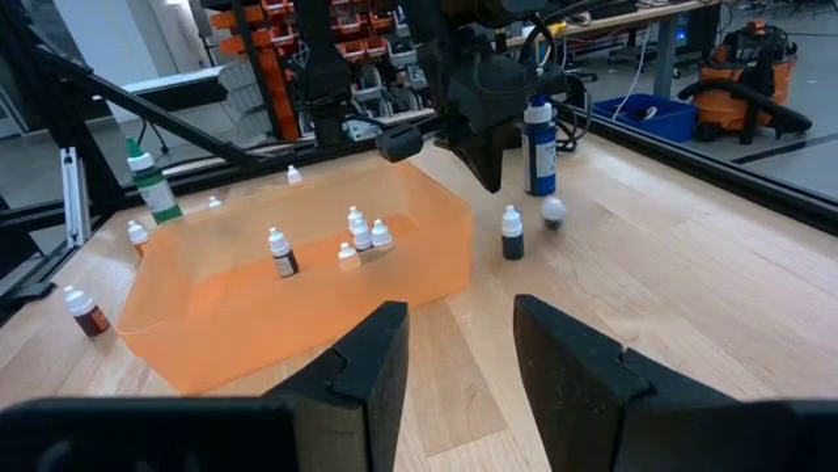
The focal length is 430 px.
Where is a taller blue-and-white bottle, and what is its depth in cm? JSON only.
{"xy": [540, 125], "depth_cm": 42.3}
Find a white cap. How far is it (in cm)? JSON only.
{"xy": [76, 300], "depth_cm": 36.5}
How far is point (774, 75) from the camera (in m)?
2.252
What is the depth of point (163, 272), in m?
0.365
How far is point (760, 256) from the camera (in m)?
0.318
